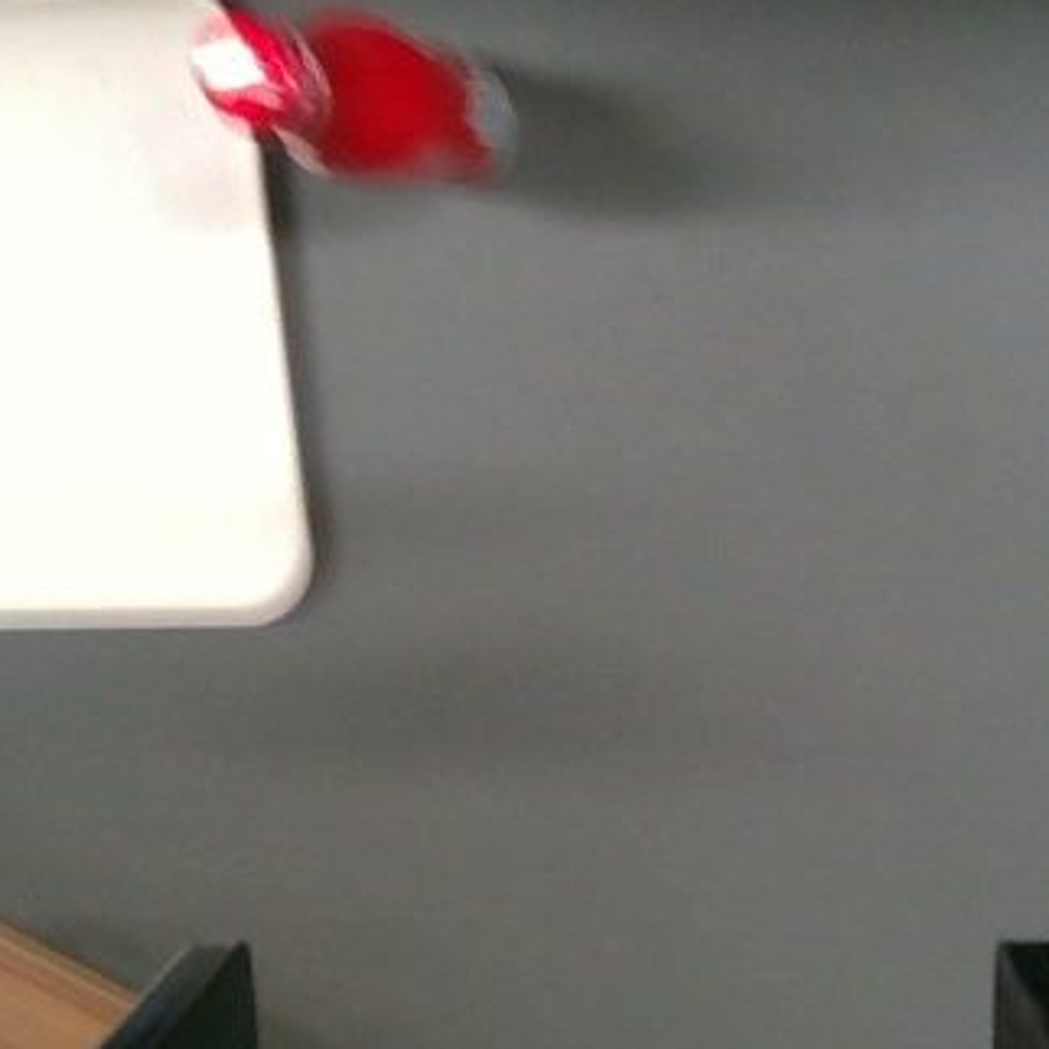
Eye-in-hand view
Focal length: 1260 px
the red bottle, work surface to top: 17.0 cm
